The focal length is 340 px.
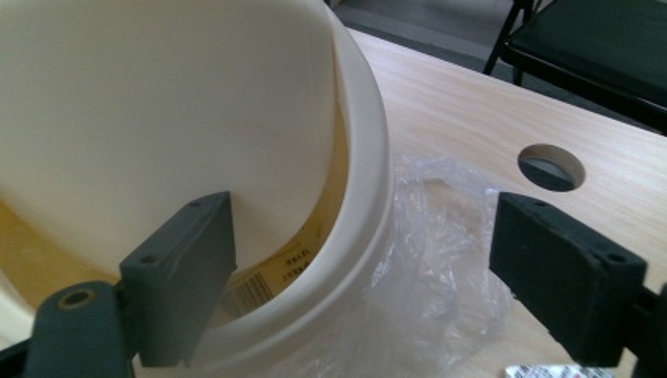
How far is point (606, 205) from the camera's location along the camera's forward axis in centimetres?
25.0

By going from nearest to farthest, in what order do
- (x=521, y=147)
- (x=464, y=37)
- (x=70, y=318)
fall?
(x=70, y=318), (x=521, y=147), (x=464, y=37)

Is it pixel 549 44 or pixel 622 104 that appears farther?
pixel 549 44

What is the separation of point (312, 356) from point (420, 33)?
1709 mm

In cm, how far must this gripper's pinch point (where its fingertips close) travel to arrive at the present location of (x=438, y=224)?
12.1

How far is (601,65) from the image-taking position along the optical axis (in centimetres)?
70.8

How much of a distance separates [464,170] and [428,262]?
0.113 metres

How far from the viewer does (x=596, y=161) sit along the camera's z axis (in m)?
0.275

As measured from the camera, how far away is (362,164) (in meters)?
0.091

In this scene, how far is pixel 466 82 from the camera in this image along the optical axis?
34.3cm

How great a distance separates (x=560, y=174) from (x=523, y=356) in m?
0.157

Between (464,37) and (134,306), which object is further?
(464,37)

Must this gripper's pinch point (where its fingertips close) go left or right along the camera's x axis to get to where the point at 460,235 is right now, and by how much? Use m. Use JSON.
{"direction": "right", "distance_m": 0.067}

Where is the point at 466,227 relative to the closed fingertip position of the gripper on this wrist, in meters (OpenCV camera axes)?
(0.077, 0.016, 0.107)

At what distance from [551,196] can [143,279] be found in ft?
0.923

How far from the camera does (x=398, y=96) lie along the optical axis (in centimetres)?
33.7

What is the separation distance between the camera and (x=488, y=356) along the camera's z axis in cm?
19.7

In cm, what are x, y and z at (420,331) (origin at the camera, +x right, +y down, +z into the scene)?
(4.4, 7.0, 16.9)

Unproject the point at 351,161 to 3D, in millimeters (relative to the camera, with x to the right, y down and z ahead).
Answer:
(5, -8, 91)

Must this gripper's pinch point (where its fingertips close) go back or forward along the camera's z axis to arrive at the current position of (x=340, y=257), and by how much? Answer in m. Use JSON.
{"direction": "back", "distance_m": 0.026}

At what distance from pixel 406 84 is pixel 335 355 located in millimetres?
293

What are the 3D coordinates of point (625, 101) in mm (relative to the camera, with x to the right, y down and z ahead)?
(592, -178, 684)

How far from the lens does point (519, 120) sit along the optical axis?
1.010ft

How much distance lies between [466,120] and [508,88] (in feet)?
0.215

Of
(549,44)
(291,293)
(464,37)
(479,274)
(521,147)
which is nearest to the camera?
(291,293)

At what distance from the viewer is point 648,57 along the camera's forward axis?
712mm

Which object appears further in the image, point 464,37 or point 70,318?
point 464,37
